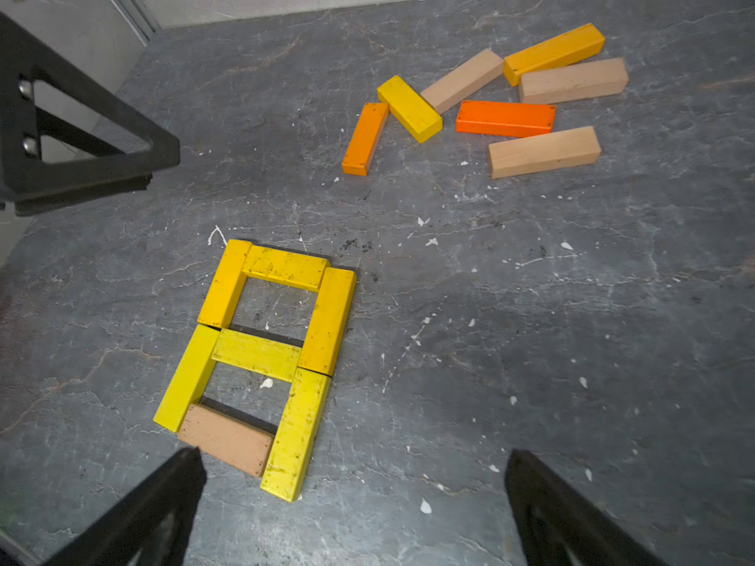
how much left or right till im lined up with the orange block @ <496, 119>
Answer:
13.6 cm to the right.
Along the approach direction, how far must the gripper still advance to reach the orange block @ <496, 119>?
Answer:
29.5 cm.
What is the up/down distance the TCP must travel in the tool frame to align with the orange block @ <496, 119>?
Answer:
8.4 cm up.
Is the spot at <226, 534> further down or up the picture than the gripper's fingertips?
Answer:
Down.
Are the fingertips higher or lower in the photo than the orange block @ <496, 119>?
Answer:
Lower.
